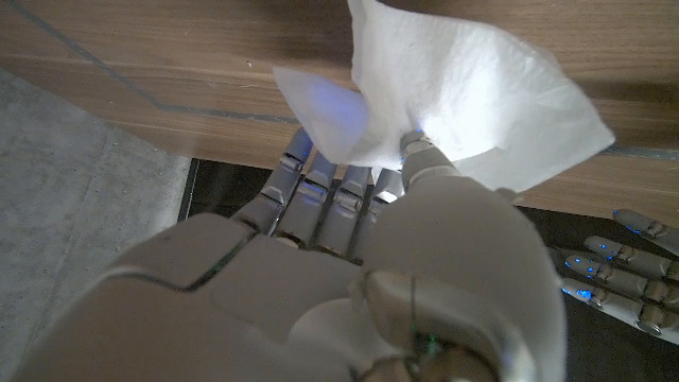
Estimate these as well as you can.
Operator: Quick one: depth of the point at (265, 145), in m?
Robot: 0.453 meters.
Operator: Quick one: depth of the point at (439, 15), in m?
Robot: 0.157 meters.
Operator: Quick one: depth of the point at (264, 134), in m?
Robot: 0.400 meters.
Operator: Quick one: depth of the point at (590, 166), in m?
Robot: 0.303 meters.
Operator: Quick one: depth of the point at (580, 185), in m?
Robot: 0.358 meters.
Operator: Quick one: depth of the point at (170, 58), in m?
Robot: 0.256 meters.
